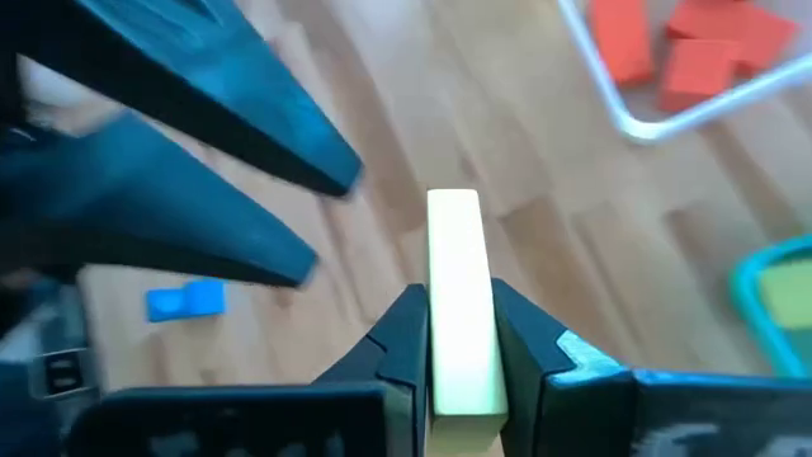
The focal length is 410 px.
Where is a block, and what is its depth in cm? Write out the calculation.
Location: (700, 67)
Opposite edges: (665, 73), (733, 78)
Size in pixels = √((733 − 665)² + (78 − 73)²) = 68 px
Physical size ≈ 3.9 cm
Distance from the camera = focal length × physical size ÷ size in pixels = 410 × 3.9 ÷ 68 = 23.5 cm
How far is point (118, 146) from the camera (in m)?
0.096
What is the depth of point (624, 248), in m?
0.268
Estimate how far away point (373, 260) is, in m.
0.332
